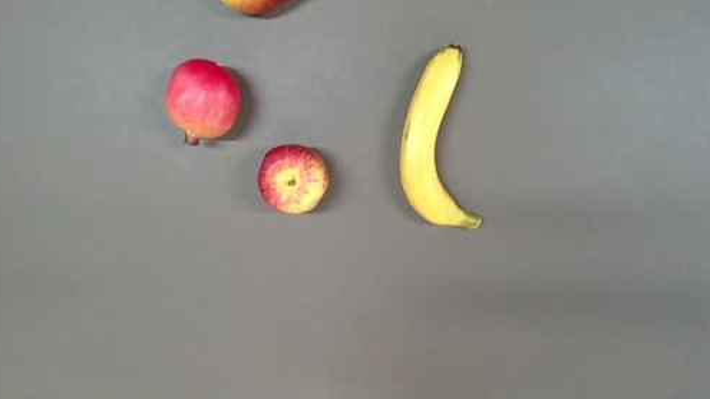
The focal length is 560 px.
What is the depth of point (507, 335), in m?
0.647
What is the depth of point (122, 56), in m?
0.611
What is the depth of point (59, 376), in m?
0.701
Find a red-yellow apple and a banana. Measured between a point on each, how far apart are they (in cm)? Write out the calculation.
Red-yellow apple: pixel (293, 178), depth ~ 56.6 cm
Banana: pixel (429, 200), depth ~ 58.6 cm
Offset in the image plane ~ 14.3 cm
Depth offset = 58.6 - 56.6 = 2.0 cm
Distance = sqrt(offset in the image plane**2 + depth offset**2) = sqrt(14.3**2 + 2.0**2) = 14.4 cm
